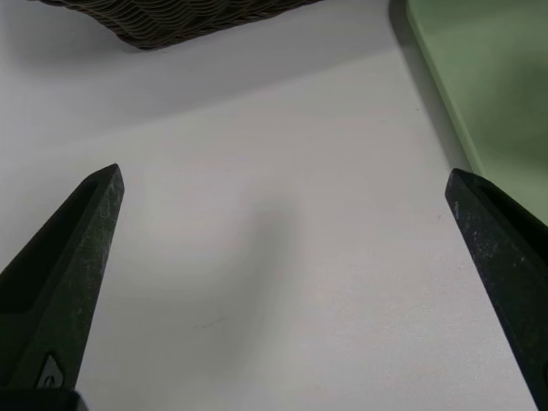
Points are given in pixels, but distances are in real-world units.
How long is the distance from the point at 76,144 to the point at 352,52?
6.90 inches

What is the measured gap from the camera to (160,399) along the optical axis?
0.699 ft

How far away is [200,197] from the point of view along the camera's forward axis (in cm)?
24.1

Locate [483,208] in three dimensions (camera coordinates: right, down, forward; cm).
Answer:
(4.9, 0.1, 10.5)

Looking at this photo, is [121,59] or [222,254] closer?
[222,254]

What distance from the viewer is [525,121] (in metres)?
0.241

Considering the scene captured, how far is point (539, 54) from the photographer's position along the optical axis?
252mm

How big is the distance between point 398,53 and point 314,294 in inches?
5.90

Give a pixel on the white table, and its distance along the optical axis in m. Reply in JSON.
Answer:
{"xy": [250, 326], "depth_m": 0.221}

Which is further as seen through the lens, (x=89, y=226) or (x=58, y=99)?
(x=58, y=99)

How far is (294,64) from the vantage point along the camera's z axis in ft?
0.859

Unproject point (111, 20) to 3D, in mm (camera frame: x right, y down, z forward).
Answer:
(-86, -98, 223)

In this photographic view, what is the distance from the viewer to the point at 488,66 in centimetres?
25.1

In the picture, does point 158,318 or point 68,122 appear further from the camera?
point 68,122

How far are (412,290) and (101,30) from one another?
0.248 metres

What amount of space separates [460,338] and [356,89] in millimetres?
143

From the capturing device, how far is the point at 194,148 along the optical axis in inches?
9.84

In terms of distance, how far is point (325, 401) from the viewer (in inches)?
8.23
